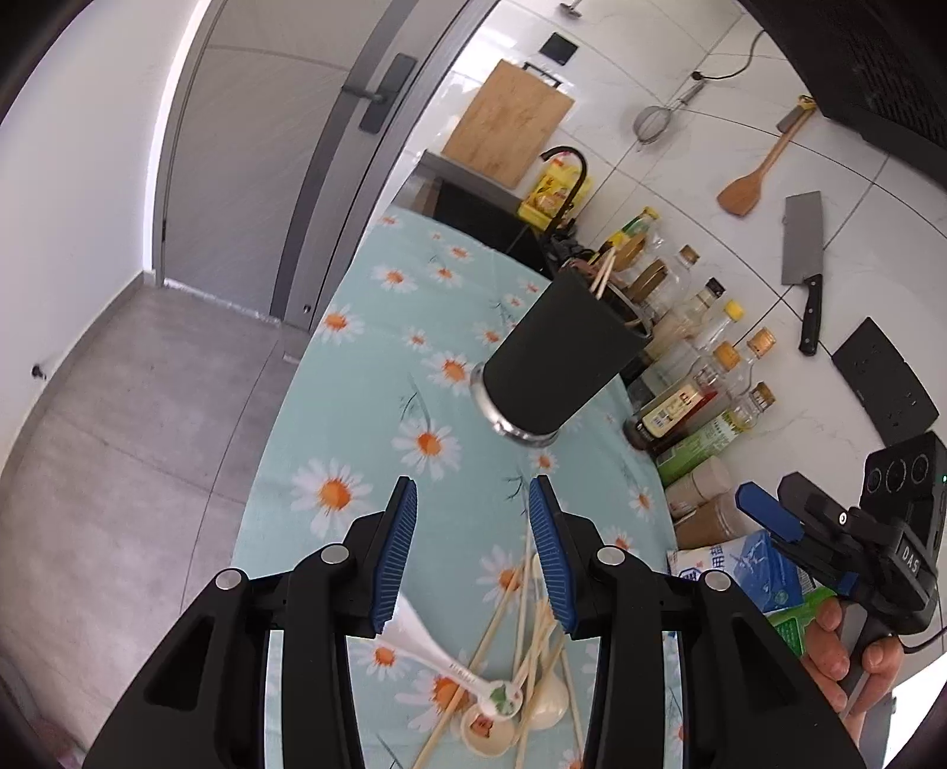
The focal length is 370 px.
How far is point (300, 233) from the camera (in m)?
1.103
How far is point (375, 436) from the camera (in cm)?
28.6
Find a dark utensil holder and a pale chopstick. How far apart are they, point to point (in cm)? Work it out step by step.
Dark utensil holder: pixel (567, 348), depth ≈ 30.5 cm
Pale chopstick: pixel (501, 610), depth ≈ 23.9 cm
Gap across the image ≈ 20.9 cm
Depth gap = 30.5 - 23.9 = 6.6 cm
Total distance = √(gap across the image² + depth gap²) = √(20.9² + 6.6²) = 21.9 cm
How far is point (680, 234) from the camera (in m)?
0.639
